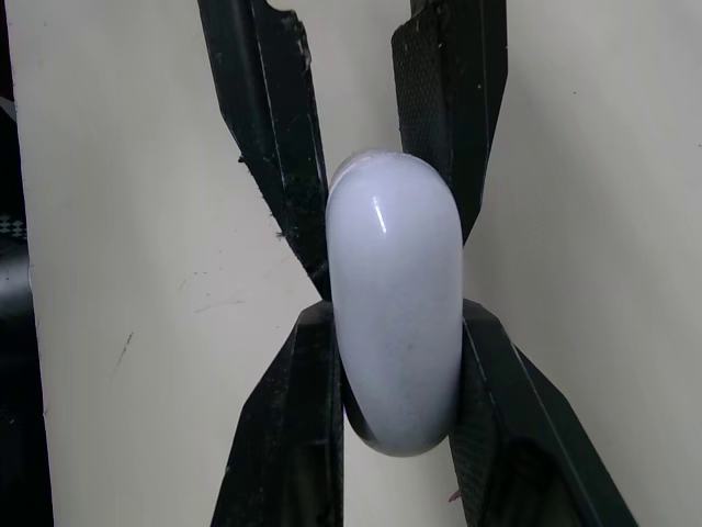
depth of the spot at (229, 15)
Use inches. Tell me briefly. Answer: Along the camera's viewing axis, the spot at (229, 15) is 2.5 inches out.
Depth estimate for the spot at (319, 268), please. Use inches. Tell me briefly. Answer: The distance from the camera to the spot at (319, 268) is 3.0 inches.
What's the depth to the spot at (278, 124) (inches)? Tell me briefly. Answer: The distance between the lens and the spot at (278, 124) is 2.7 inches.
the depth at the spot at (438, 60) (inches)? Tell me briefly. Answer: The camera sees the spot at (438, 60) at a depth of 2.8 inches.
